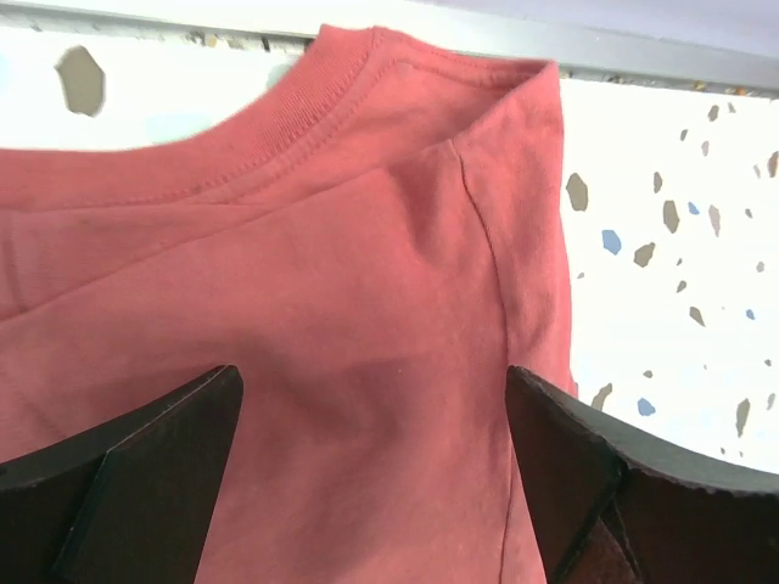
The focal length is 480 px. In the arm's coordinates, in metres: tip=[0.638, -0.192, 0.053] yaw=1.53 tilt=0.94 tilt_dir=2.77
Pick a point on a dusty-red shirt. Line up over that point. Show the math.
Dusty-red shirt: pixel (365, 304)
Spot straight below the gripper: (343, 365)
Error right in the image ≈ 0.008 m
Error up in the image ≈ 0.022 m
Image right, in the arm's axes = (cos(yaw), sin(yaw)) = (cos(1.53), sin(1.53)) = (0.041, 0.999)
Image up, in the arm's axes = (-sin(yaw), cos(yaw)) = (-0.999, 0.041)
Move = error right × image right + error up × image up = 0.008 × (0.041, 0.999) + 0.022 × (-0.999, 0.041) = (-0.022, 0.009) m
Goal = tip + move = (0.638, -0.192) + (-0.022, 0.009) = (0.616, -0.183) m
Distance to move = √((-0.022)² + 0.009²) = 0.024 m
Already lined up (within 0.02 m)? 0.024 ≥ 0.02, so no
